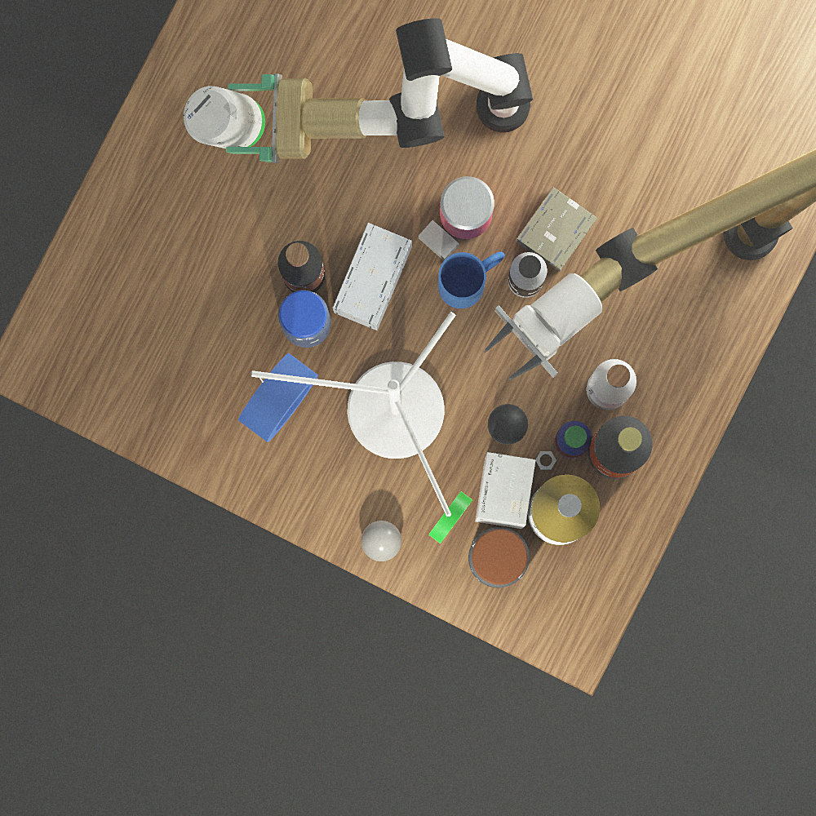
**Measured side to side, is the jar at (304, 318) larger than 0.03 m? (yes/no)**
yes

